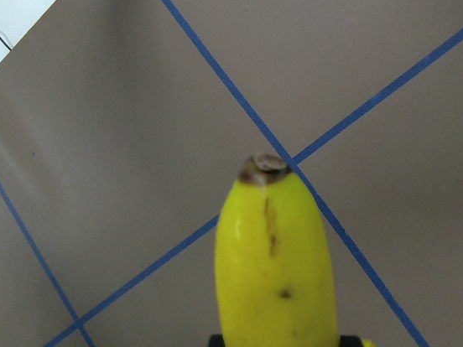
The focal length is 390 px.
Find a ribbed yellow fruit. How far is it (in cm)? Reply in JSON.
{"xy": [273, 275], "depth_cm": 10.6}
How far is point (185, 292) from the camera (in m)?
0.514
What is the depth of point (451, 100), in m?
0.416
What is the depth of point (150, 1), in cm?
52.3
